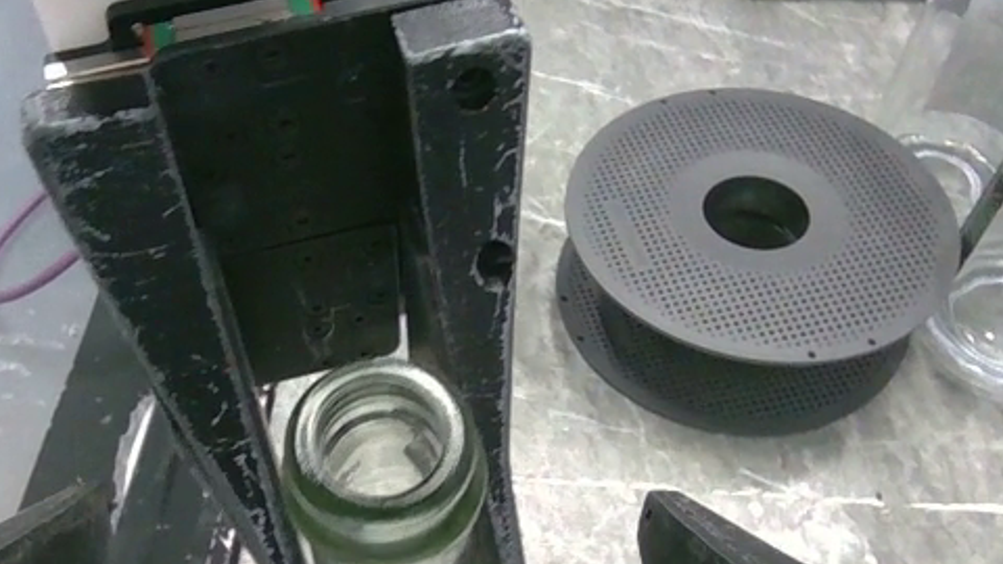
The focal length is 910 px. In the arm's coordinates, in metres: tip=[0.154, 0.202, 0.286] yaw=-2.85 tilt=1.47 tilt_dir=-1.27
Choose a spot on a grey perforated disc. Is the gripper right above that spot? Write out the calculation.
Grey perforated disc: at (717, 168)
Spot straight below the gripper: (370, 512)
Error right in the picture ≈ 0.163 m
Error up in the picture ≈ 0.317 m
Picture right, in the arm's axes = (cos(yaw), sin(yaw)) = (cos(-2.85), sin(-2.85)) = (-0.958, -0.287)
Picture up, in the arm's axes = (-sin(yaw), cos(yaw)) = (0.287, -0.958)
Move = error right * picture right + error up * picture up = 0.163 * (-0.958, -0.287) + 0.317 * (0.287, -0.958) = (-0.065, -0.350) m
Goal = tip + move = (0.154, 0.202) + (-0.065, -0.350) = (0.089, -0.148) m
Length of the move = sqrt((-0.065)^2 + (-0.350)^2) = 0.356 m
Lined up (within 0.02 m)? 0.356 >= 0.02, so no
